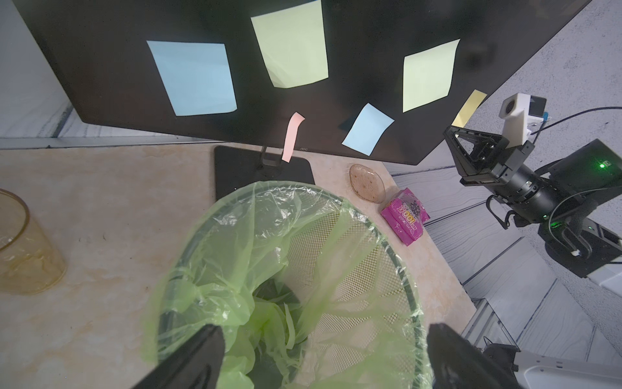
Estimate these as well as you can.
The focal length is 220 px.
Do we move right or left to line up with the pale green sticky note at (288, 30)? left
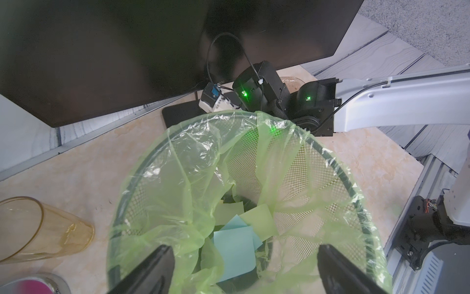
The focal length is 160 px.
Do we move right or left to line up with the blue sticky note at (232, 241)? left
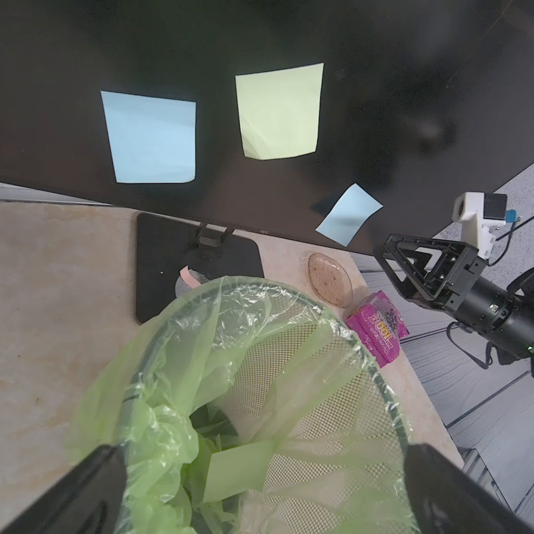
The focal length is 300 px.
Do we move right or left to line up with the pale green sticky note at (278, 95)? right
